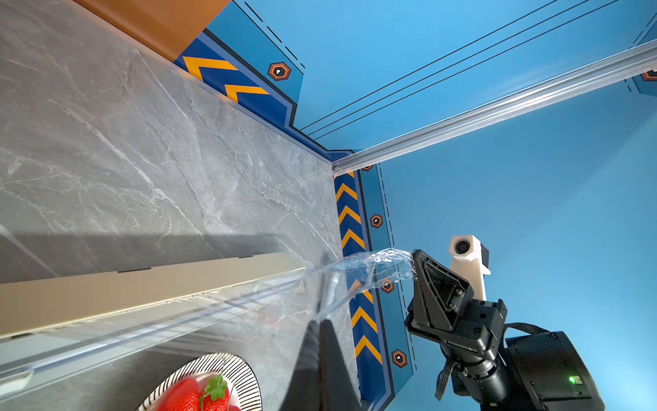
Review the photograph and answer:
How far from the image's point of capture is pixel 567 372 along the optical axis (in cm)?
23.5

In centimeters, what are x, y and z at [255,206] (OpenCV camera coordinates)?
(-13.5, 0.7, 47.1)

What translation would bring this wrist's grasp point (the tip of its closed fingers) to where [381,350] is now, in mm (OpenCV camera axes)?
(186, 379, 616)

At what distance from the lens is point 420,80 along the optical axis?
52.7 centimetres

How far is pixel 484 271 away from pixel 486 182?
42.2cm

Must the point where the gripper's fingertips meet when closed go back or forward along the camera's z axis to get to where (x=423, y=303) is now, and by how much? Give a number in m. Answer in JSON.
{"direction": "forward", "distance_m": 0.169}

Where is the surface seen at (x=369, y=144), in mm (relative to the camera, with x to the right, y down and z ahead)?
(166, -185, 788)

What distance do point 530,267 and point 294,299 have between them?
572mm

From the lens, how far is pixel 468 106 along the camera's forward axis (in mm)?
644

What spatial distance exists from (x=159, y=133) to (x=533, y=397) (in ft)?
1.846

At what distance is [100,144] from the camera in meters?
0.279

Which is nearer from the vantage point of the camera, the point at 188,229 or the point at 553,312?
the point at 188,229

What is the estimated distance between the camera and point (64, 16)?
0.276 m

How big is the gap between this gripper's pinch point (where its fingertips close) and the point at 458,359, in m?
0.268

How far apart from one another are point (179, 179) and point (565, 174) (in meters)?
0.826

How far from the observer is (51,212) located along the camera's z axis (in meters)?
0.233

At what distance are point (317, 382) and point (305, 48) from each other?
468mm

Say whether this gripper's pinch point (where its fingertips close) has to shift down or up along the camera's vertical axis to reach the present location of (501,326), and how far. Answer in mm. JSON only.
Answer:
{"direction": "down", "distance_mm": 74}

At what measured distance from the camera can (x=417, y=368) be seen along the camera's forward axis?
657 mm

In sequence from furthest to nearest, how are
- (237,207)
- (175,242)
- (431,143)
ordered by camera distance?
(431,143) → (237,207) → (175,242)

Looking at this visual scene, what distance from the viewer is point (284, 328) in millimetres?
465

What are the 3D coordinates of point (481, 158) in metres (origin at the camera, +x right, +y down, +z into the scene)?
(0.454, -0.117, 0.648)

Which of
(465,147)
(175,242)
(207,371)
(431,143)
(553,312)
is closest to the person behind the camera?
(207,371)

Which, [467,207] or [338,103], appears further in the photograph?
[467,207]

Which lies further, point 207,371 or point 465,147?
point 465,147

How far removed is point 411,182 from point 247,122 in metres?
0.524

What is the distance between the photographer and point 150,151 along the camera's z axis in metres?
0.325
